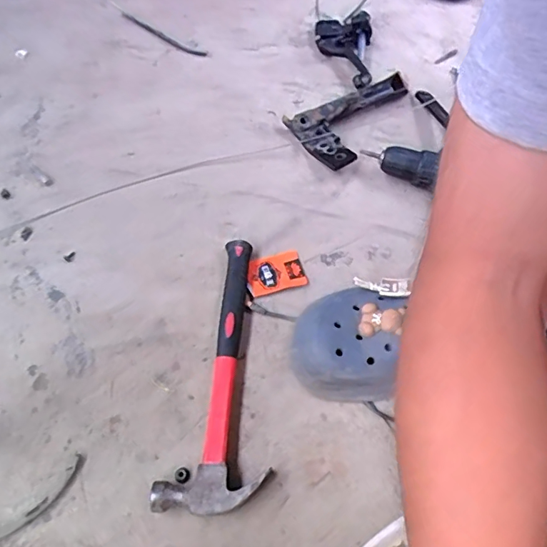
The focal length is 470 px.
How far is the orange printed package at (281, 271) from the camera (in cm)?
53.6
